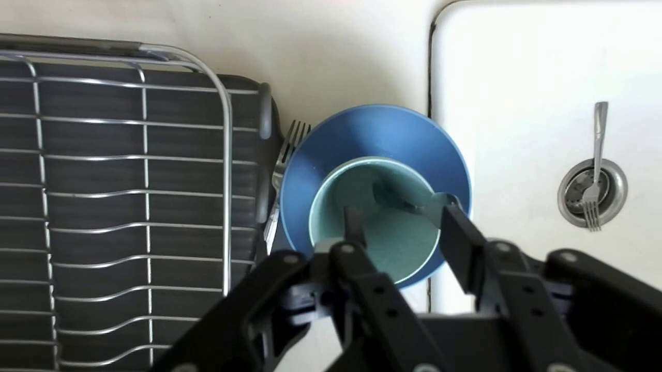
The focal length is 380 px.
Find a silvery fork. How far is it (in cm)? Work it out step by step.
Position in the image: (591, 192)
Edge pixels: (590, 230), (598, 102)
Span in pixels = √((598 - 590)² + (230 - 102)²) = 128 px
Physical span ≈ 20.3 cm
Depth = focal length × physical span / span in pixels = 380 × 20.3 / 128 = 60.3 cm
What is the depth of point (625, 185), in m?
0.61
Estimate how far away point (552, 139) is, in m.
0.59
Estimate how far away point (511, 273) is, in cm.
10.5
